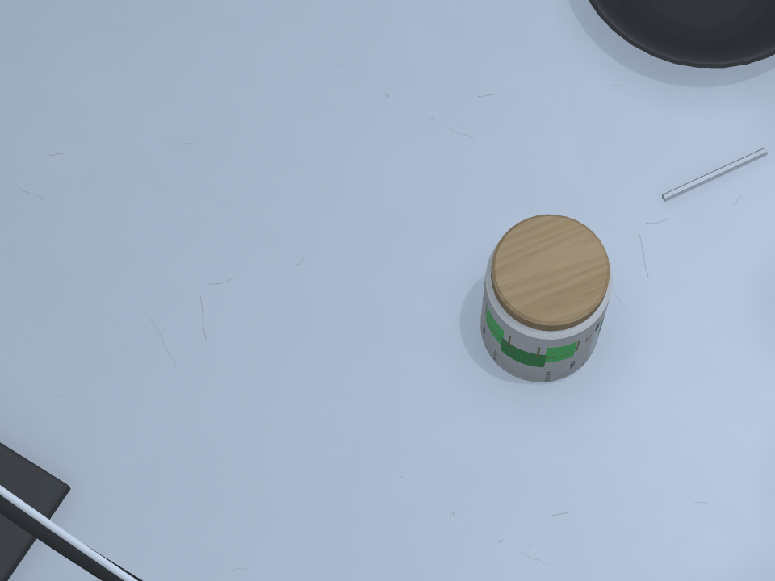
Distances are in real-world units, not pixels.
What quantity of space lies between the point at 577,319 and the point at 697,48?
10.79 inches

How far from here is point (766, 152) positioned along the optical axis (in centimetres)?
134.9

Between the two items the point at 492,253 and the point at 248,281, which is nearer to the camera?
the point at 492,253

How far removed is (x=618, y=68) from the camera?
1376mm

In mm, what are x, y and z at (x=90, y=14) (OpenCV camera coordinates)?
(-211, -196, 1394)

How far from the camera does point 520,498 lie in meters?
1.276

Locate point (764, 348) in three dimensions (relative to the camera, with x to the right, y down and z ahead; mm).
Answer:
(251, 38, 1308)

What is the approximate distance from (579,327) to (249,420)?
0.235m

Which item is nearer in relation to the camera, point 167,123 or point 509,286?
point 509,286

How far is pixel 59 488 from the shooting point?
1267mm

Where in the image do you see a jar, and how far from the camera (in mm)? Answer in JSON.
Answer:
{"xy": [545, 298], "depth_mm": 1196}

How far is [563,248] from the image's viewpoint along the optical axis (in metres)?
1.206

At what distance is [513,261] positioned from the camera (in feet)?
3.949

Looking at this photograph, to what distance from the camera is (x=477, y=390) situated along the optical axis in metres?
1.300

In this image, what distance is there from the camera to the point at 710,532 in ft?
4.158

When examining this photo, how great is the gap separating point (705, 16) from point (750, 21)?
0.032m

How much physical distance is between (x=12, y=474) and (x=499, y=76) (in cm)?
43.2

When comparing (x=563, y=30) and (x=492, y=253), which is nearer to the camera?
(x=492, y=253)
